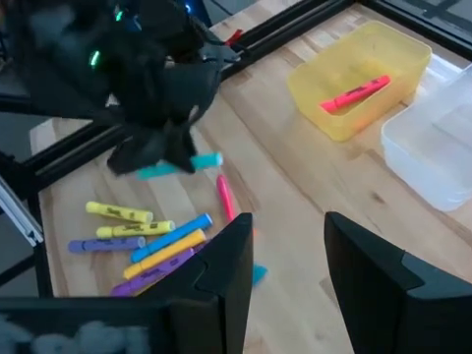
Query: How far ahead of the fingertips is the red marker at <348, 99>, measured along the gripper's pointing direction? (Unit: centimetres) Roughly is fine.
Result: ~42 cm.
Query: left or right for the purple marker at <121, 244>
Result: Left.
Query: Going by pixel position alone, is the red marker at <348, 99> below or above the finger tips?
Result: Above.
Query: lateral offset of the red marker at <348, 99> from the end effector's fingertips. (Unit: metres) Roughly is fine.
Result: 0.12 m right.
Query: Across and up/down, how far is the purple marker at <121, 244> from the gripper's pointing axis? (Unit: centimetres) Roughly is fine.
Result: 21 cm left and 20 cm down.
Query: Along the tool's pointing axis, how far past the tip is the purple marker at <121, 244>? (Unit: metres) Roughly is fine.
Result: ~0.29 m.
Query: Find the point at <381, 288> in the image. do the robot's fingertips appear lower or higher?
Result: Higher.
